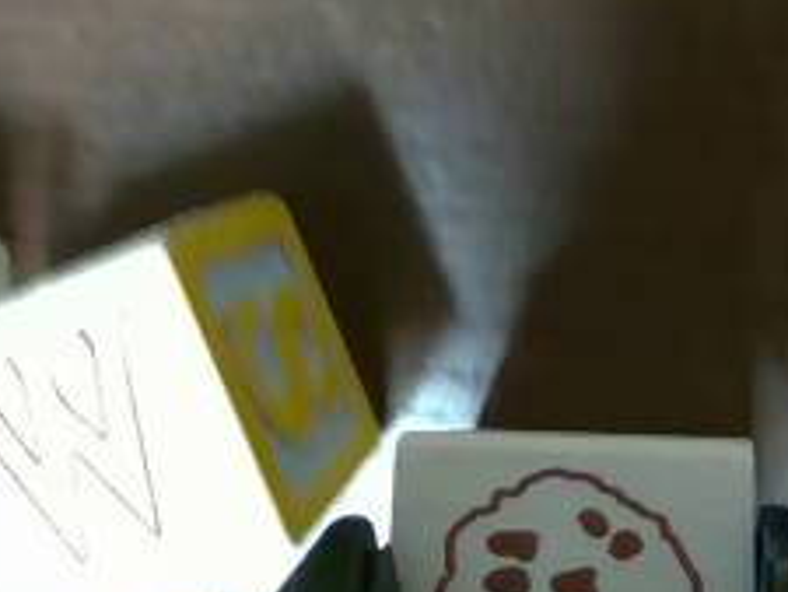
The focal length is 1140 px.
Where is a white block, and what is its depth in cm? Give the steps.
Location: (127, 411)
Edge pixels: (69, 268), (205, 587)
Span in pixels = √((205 − 69)² + (587 − 268)²) = 347 px
Real span ≈ 3.0 cm
Distance = focal length × real span ÷ span in pixels = 1140 × 3.0 ÷ 347 = 9.9 cm
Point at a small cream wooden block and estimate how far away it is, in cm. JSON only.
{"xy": [572, 537], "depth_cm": 9.1}
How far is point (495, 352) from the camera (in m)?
0.123
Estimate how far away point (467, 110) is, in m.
0.121
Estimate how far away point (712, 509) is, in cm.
9.0
